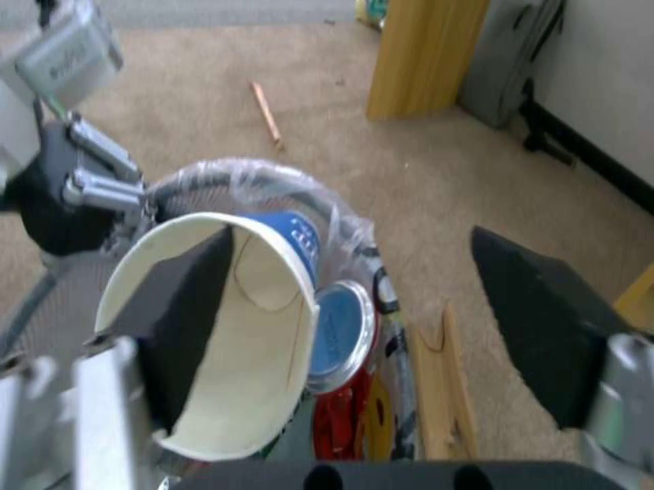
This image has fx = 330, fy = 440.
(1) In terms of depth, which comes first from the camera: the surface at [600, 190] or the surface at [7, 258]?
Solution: The surface at [7, 258]
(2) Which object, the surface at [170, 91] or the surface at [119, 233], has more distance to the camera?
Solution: The surface at [170, 91]
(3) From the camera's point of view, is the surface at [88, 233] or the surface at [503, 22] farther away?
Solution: The surface at [503, 22]
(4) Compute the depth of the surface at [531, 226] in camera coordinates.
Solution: Approx. 81.9 cm
